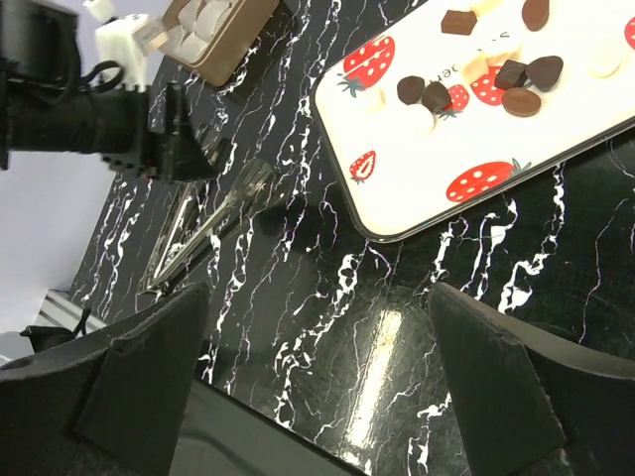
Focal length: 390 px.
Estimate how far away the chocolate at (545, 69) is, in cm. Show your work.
Physical span ≈ 3.1 cm
Endpoints: (535, 59), (557, 81)
Span in pixels = sqrt((557 - 535)^2 + (81 - 59)^2) = 31 px
Depth = focal length * physical span / span in pixels = 390 * 3.1 / 31 = 39.0 cm
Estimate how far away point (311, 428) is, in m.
0.409
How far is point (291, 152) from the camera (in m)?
0.527
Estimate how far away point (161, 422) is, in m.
0.107
